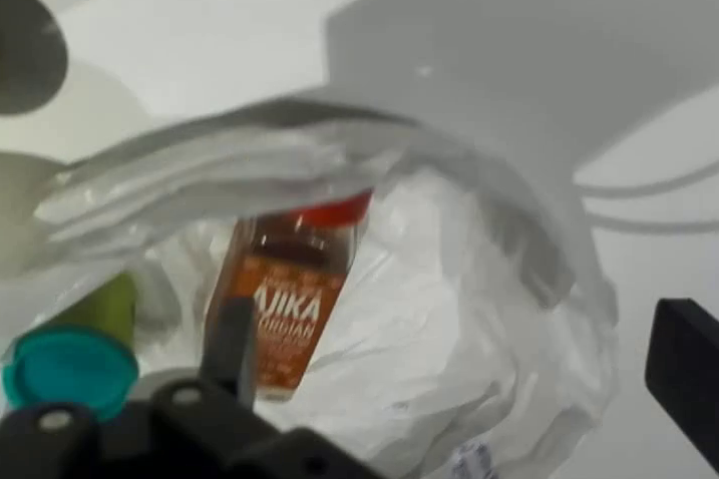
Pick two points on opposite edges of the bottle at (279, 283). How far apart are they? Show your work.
True size ≈ 4.6 cm
Endpoints: (223, 265), (334, 301)
Size in the image = sqrt((334 - 223)^2 + (301 - 265)^2) = 117 px
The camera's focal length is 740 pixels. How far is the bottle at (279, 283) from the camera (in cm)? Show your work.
Distance = focal length * true size / size in the image = 740 * 4.6 / 117 = 29.1 cm
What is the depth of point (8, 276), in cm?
26.5
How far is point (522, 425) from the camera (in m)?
0.354
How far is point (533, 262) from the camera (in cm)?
31.4
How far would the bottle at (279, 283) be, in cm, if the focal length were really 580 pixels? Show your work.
Distance = focal length * true size / size in the image = 580 * 4.6 / 117 = 22.8 cm
